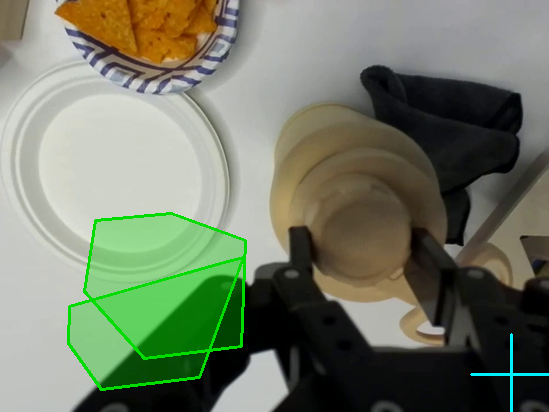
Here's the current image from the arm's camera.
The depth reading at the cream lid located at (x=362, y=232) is 6.0 in.
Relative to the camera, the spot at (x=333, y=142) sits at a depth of 7.8 in.
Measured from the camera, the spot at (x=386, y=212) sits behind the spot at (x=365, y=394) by 3.1 in.
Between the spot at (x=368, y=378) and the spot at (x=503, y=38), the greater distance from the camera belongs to the spot at (x=503, y=38).
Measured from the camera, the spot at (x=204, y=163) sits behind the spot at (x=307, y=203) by 9.3 in.
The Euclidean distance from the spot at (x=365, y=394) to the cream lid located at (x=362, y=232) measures 3.4 in.
